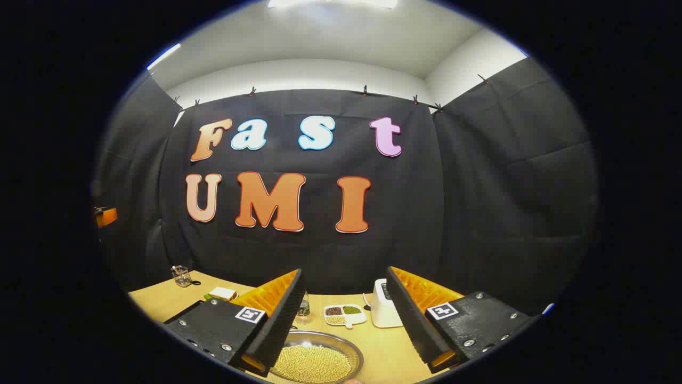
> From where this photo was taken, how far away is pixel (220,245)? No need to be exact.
70 cm or so.
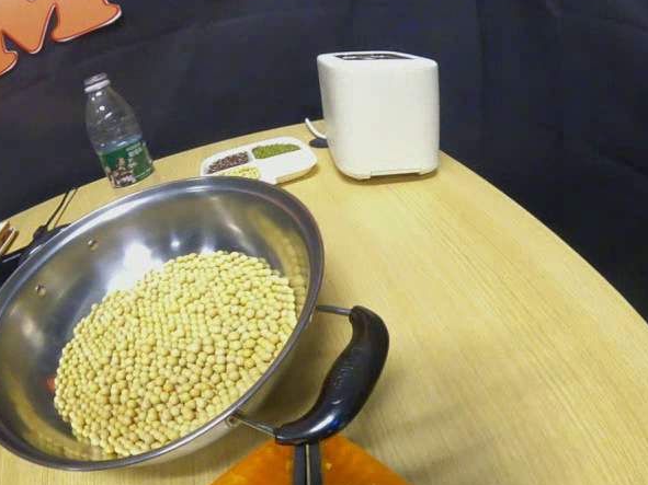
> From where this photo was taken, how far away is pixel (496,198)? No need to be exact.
34 cm or so.
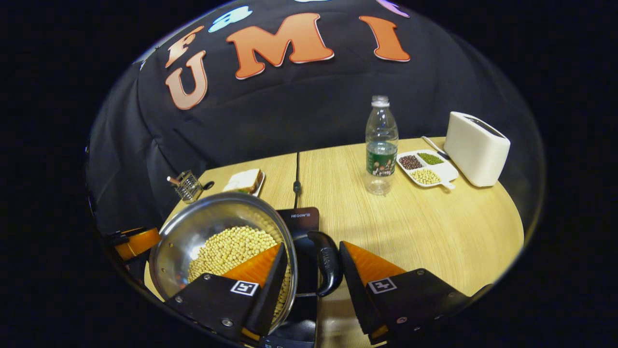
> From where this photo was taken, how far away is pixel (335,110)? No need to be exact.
50 cm or so.
